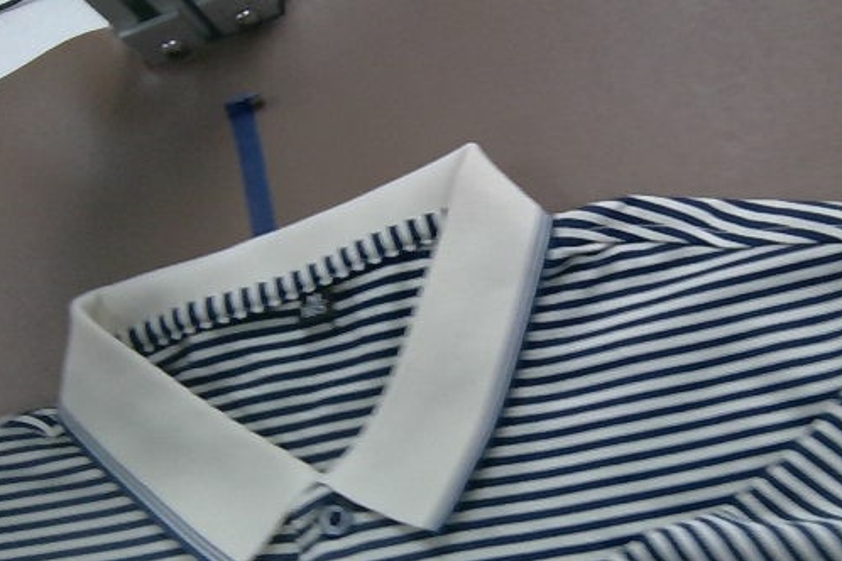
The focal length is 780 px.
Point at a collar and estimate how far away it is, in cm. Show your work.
Pixel: (218, 484)
Opposite edges: (108, 470), (530, 306)
Size in the image = √((530 - 108)² + (470 - 306)²) = 453 px
Real size ≈ 16.3 cm
Depth = focal length · real size / size in the image = 780 · 16.3 / 453 = 28.1 cm
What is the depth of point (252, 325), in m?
0.29
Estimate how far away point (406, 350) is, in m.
0.27
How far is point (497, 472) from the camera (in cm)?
25.8
